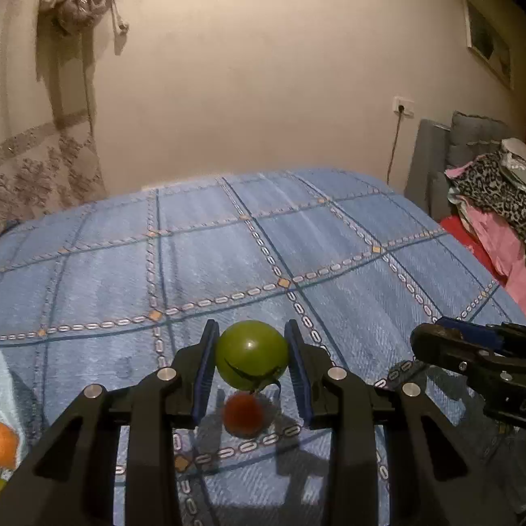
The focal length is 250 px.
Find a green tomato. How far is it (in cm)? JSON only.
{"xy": [251, 354], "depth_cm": 10.0}
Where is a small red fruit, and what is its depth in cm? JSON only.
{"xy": [242, 414], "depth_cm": 13.2}
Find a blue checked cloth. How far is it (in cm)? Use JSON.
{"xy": [212, 251], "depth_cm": 28.0}
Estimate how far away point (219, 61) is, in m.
0.736
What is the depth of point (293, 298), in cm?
23.1
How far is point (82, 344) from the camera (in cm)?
17.8
